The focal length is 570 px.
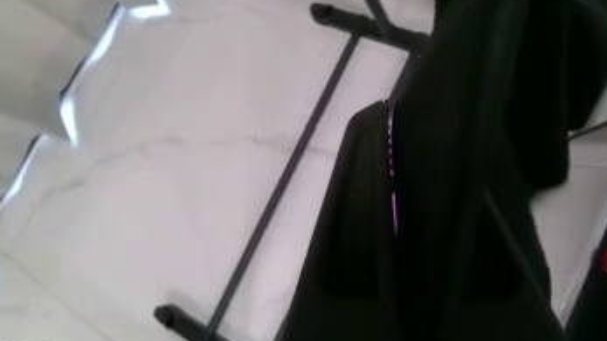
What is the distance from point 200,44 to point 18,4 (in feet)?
1.28

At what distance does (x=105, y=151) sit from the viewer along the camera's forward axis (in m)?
1.39

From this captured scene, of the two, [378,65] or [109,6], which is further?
[109,6]

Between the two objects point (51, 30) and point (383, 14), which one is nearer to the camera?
point (383, 14)

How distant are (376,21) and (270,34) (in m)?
0.30

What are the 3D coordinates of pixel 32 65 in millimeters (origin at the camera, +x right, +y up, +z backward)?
(-626, 246, -1362)

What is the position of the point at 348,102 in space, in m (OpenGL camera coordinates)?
(0.096, 0.141, -1.176)

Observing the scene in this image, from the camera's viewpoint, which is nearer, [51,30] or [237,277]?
[237,277]

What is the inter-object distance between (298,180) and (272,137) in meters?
0.12

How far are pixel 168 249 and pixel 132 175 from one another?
209 millimetres

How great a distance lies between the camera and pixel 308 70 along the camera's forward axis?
1238 mm

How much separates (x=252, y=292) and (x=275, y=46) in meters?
0.54

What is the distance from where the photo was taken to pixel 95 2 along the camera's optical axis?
1427mm

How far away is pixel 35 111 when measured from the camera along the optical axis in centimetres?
139.2

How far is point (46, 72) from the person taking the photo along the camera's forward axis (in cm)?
140.2

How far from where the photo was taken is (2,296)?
1383 millimetres

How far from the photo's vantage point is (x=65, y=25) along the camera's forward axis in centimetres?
138.6

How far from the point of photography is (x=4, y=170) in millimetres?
1421

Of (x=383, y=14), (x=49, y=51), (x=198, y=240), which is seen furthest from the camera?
(x=49, y=51)

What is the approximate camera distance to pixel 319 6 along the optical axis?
123.8 centimetres

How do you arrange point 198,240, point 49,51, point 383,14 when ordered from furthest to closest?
point 49,51
point 198,240
point 383,14

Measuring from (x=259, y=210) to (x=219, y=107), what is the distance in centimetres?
27.1

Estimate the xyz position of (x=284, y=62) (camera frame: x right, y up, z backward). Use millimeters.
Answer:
(-40, 242, -1270)
